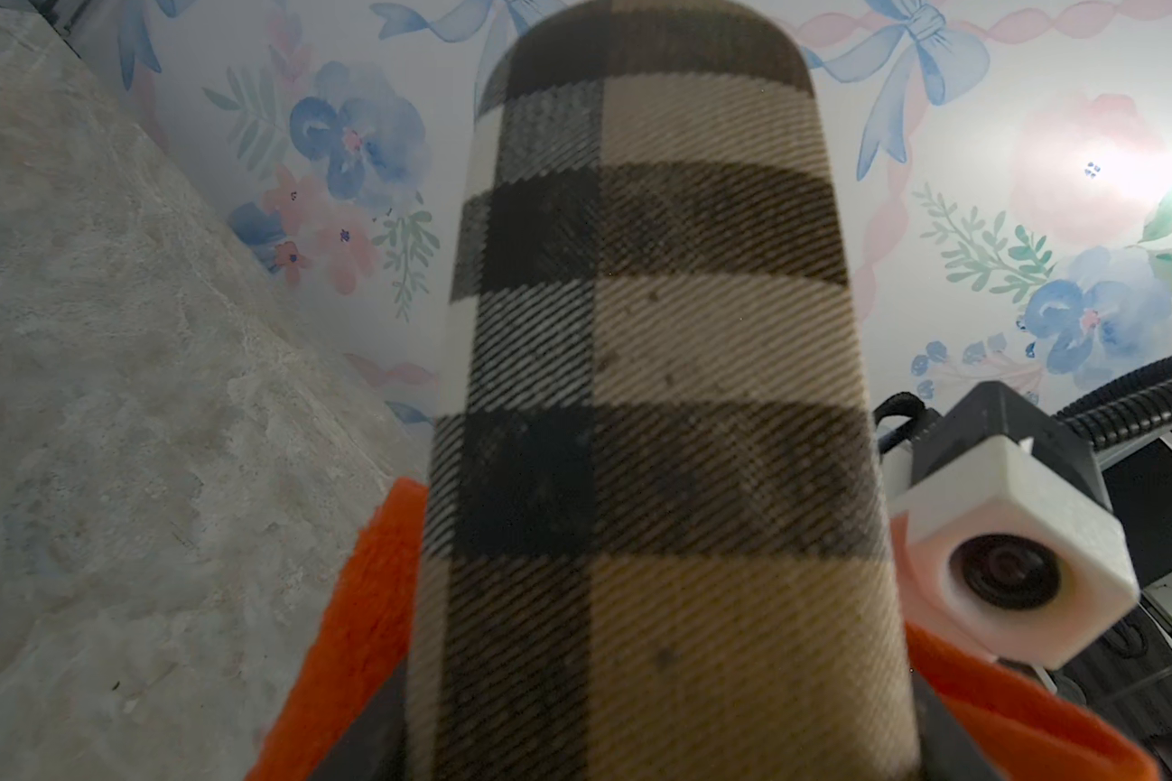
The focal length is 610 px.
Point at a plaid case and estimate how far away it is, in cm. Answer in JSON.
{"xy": [580, 560], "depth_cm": 6.7}
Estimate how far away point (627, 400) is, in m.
0.073
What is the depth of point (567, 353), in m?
0.075
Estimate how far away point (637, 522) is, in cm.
6.8
